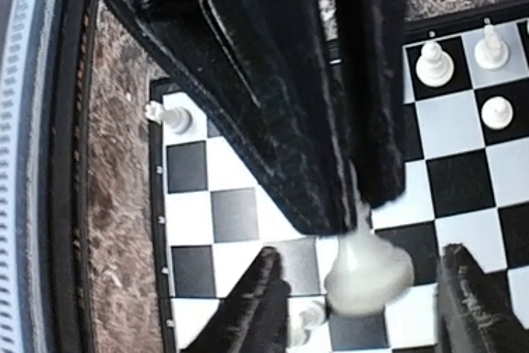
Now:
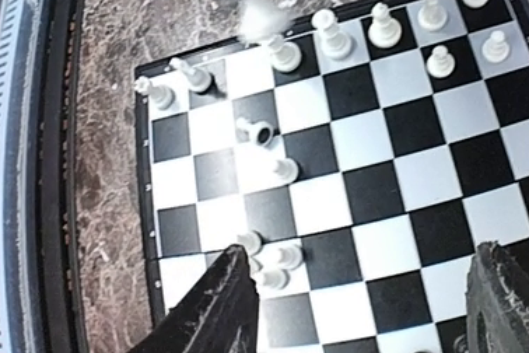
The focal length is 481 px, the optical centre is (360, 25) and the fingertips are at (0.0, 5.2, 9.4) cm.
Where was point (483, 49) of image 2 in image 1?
out of view
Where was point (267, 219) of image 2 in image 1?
[290, 271]
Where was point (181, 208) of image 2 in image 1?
[196, 247]
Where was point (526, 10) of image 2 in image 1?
out of view
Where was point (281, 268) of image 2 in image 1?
[302, 327]
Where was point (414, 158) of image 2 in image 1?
[458, 221]
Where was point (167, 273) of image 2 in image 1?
[180, 314]
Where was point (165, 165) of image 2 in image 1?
[180, 198]
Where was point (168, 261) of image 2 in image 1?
[181, 301]
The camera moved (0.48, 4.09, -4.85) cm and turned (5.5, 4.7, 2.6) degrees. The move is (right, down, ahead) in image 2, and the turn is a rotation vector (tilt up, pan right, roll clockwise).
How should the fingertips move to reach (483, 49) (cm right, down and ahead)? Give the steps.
Same point in image 1: out of view, so can't triangulate
Depth ≈ 28.3 cm
Right of the camera ≈ 7.4 cm
Down from the camera ≈ 1.5 cm
From the fingertips = (right, down, depth) - fingertips = (7.4, 1.5, 28.3) - (0.0, 5.2, 9.4) = (7.4, -3.7, 18.9) cm
Between the fingers? no
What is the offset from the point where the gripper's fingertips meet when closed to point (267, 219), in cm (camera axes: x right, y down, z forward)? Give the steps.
Same point in image 1: (290, 271)
Lens distortion: too large to triangulate
Depth ≈ 26.2 cm
Right of the camera ≈ -5.4 cm
Down from the camera ≈ 11.3 cm
From the fingertips = (right, down, depth) - fingertips = (-5.4, 11.3, 26.2) - (0.0, 5.2, 9.4) = (-5.4, 6.1, 16.8) cm
Between the fingers? no
